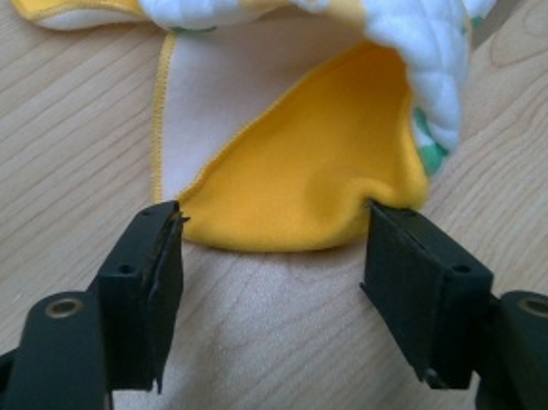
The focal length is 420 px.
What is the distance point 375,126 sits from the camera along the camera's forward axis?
0.10 metres

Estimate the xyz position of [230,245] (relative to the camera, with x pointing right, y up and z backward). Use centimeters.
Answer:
(-1.1, -1.0, -10.3)

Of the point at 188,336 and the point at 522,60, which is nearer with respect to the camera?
the point at 188,336

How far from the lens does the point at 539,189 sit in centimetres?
12.4

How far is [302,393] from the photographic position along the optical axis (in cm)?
10.1

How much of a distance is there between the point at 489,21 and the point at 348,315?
116 millimetres

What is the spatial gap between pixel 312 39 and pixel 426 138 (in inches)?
2.00

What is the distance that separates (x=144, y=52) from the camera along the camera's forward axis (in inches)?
5.84

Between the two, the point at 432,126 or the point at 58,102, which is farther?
the point at 58,102

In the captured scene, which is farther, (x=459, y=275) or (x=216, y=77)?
(x=216, y=77)

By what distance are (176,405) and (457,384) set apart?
0.208 ft

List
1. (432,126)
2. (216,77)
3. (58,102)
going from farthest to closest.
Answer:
(58,102) → (216,77) → (432,126)

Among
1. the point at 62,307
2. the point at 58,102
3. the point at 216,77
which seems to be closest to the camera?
the point at 62,307

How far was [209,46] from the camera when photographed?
11.0cm

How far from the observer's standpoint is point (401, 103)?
0.309ft

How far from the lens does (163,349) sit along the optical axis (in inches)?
3.00

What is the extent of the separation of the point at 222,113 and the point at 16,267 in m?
0.07

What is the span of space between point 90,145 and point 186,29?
5.1cm

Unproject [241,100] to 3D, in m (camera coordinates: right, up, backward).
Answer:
(-0.009, 0.028, -0.109)

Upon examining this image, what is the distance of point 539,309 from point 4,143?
0.496 ft

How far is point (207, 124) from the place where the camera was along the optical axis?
0.11 meters

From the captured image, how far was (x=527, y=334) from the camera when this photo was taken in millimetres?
61

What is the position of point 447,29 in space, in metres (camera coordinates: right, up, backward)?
(0.034, 0.035, -0.086)
